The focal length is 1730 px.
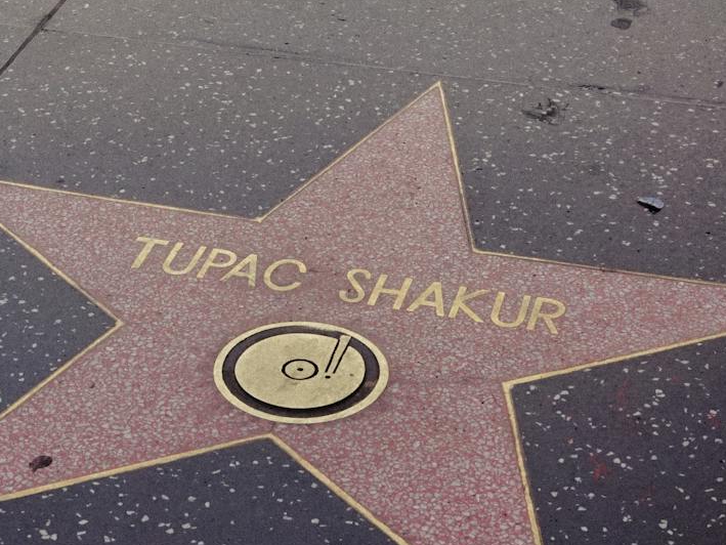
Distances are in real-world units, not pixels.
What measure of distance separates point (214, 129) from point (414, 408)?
54 cm

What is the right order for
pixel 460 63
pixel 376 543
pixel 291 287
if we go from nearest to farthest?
pixel 376 543 → pixel 291 287 → pixel 460 63

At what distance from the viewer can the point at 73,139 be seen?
1.97m

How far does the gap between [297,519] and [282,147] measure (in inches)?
23.6

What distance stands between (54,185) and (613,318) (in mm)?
626

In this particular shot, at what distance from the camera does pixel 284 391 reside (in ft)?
5.28

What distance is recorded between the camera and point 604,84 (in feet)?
6.84

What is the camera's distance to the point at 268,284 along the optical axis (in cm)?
174

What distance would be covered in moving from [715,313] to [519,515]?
356 mm

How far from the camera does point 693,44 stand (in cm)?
217

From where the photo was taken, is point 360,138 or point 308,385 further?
point 360,138

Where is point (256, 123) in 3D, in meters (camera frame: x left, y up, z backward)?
(0.12, 0.17, -2.00)

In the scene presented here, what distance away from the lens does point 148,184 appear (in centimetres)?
189

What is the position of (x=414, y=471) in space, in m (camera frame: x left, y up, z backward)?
(-0.04, -0.17, -1.52)

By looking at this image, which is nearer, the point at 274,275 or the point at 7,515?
the point at 7,515

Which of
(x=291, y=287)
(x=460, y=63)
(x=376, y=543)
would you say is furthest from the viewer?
(x=460, y=63)

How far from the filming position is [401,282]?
68.7 inches

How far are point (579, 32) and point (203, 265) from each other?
685 millimetres

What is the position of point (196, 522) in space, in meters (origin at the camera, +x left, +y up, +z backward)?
(0.14, -0.21, -1.47)

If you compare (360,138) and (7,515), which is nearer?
(7,515)

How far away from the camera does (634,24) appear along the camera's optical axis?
87.4 inches

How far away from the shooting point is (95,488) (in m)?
1.50

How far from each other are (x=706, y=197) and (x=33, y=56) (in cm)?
84
